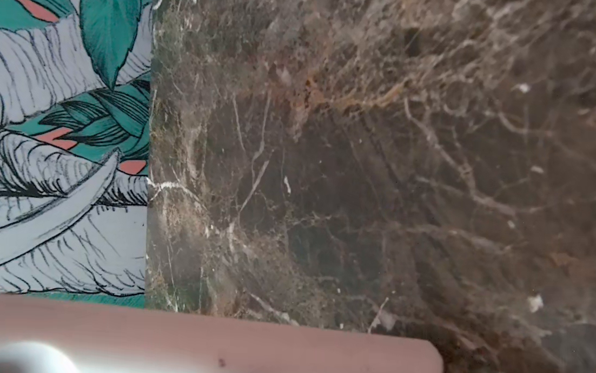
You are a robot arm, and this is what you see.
1. 7 in — is the spot at pixel <509, 306> closer than that to the camera? True or false?
True.
2. How far does the spot at pixel <137, 215> lie from the point of view of this shot?
Approx. 19.2 in.
3. is the camera less than 10 in away from the spot at pixel <343, 100>
True or false?
True.
